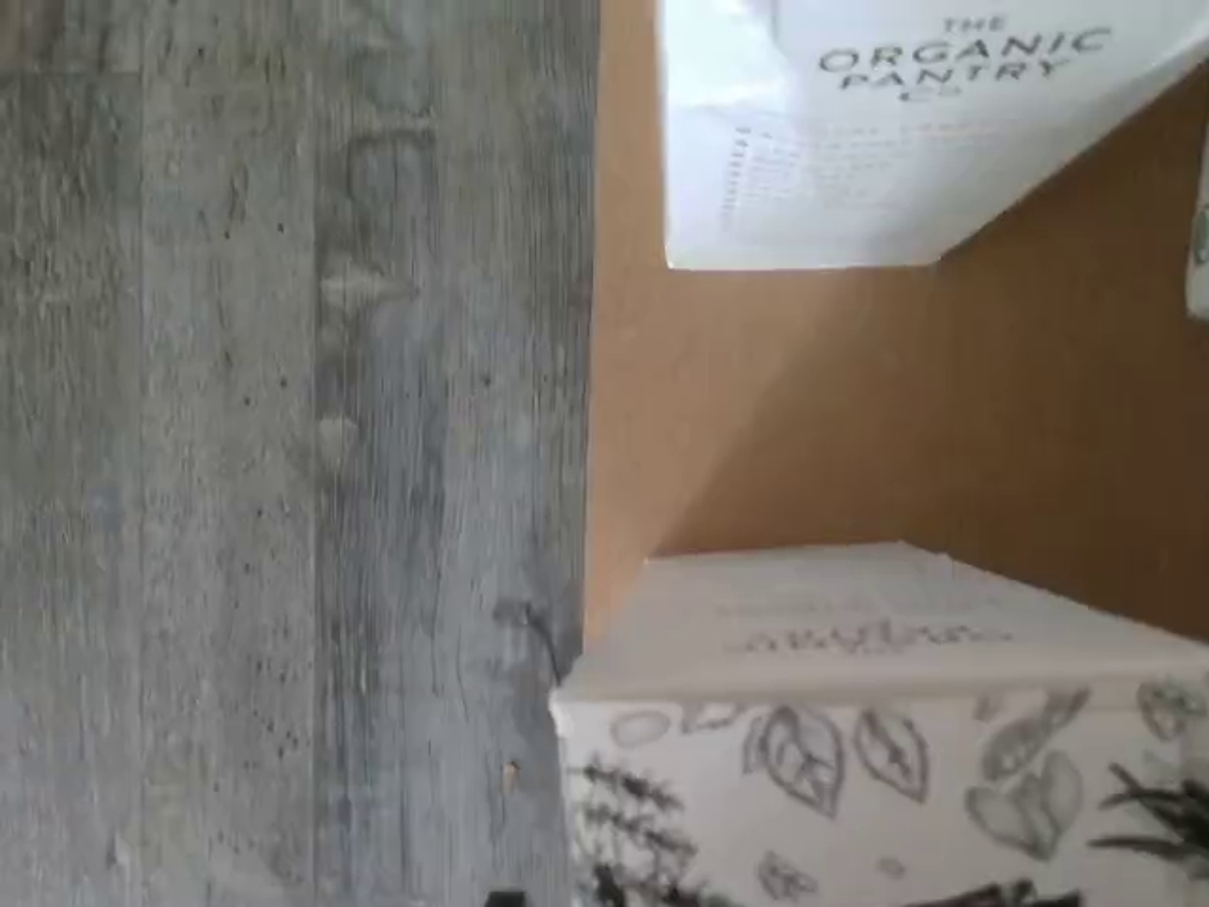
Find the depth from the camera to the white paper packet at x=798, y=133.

15 centimetres

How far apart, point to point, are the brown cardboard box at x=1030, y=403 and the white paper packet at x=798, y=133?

15 centimetres

